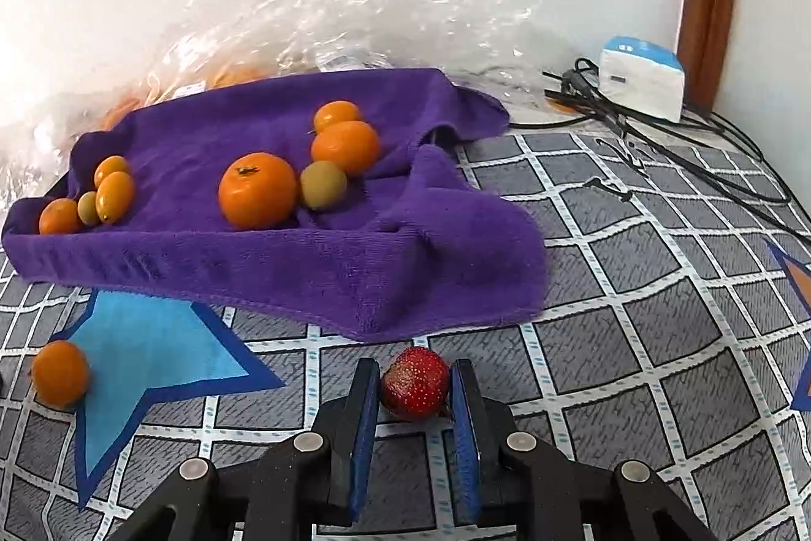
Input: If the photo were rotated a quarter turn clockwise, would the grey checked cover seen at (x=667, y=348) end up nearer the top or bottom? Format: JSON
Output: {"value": "bottom"}
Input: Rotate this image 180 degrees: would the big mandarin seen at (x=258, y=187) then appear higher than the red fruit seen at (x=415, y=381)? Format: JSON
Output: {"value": "no"}
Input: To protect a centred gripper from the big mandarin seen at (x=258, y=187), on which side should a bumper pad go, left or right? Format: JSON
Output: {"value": "left"}
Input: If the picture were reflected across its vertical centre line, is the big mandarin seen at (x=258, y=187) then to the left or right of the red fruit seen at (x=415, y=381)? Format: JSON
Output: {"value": "right"}
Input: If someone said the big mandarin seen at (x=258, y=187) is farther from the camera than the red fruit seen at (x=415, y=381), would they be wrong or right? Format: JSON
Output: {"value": "right"}
